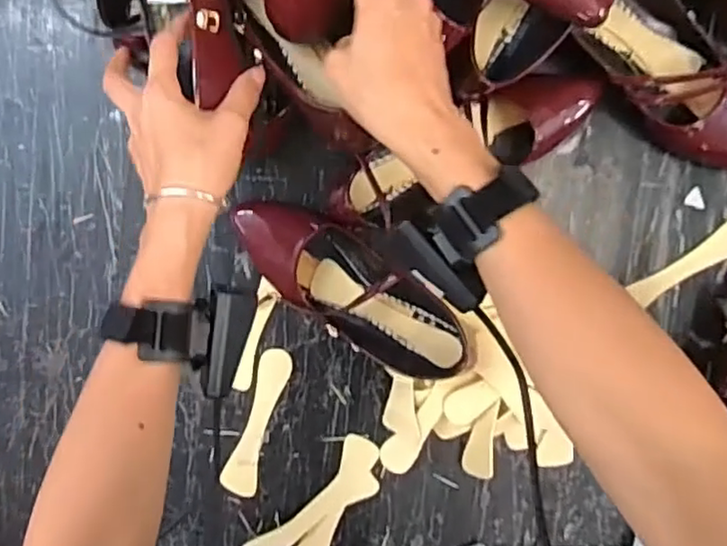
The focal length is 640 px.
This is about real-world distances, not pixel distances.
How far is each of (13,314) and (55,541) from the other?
335 millimetres

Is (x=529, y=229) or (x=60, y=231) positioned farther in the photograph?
(x=60, y=231)

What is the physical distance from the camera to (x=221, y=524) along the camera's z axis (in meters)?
0.620

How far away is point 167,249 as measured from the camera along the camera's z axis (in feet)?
1.167

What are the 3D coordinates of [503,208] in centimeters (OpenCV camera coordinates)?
(7.2, -3.4, 35.4)

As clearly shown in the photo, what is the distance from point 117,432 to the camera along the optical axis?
33.2 cm

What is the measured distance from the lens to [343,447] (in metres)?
0.618

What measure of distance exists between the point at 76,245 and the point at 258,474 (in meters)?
0.282

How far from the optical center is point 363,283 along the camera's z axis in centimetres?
57.4

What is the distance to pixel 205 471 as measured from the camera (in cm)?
61.4

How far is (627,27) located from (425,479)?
0.439 meters

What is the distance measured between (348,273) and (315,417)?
14.8cm

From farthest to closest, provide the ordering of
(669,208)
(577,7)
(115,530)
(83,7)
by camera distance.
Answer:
(669,208) → (83,7) → (577,7) → (115,530)

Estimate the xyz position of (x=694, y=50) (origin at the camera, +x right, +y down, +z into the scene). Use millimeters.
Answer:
(268, -184, 573)

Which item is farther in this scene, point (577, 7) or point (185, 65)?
point (577, 7)

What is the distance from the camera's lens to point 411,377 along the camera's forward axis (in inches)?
23.28

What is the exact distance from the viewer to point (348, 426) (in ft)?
2.023

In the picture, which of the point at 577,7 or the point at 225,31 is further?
the point at 577,7

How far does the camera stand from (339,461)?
0.619 m

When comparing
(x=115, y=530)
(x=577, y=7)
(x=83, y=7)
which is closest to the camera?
(x=115, y=530)

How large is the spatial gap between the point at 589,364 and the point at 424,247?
0.115 meters

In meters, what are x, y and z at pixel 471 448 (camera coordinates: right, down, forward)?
(0.096, 0.162, 0.614)

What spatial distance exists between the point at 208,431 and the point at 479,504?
26.8 cm
